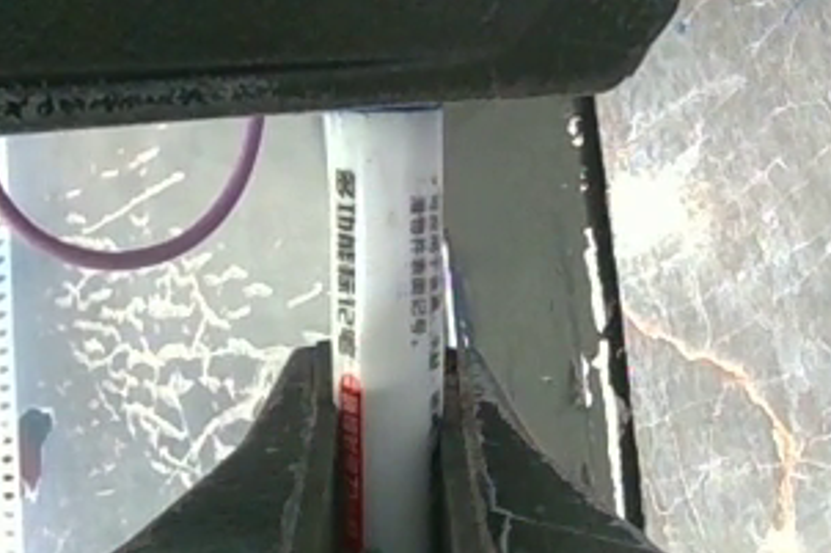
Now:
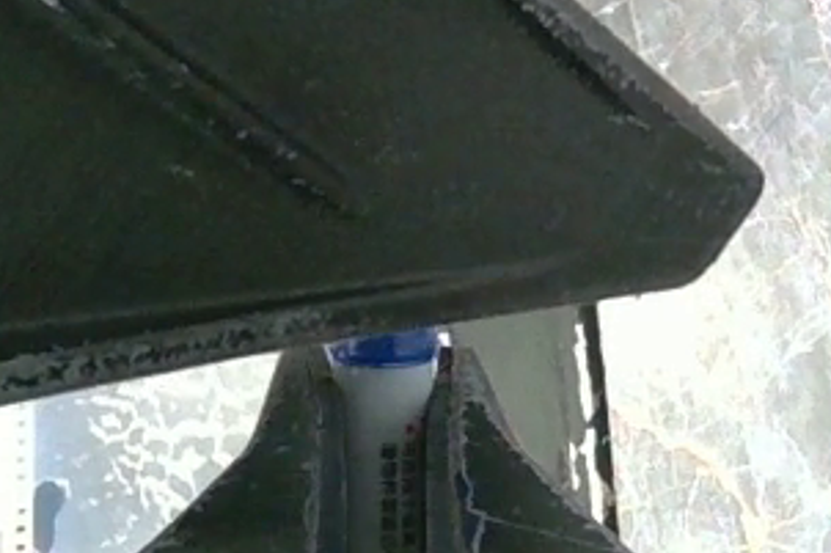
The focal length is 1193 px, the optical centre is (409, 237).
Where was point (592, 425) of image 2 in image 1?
[606, 336]
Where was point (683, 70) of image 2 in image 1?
out of view
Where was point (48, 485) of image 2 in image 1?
[33, 413]
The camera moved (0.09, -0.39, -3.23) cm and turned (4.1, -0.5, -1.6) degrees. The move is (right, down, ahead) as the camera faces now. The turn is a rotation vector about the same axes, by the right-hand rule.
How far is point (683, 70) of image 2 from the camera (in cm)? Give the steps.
In image 1: out of view, so can't triangulate
Depth ≈ 35.6 cm
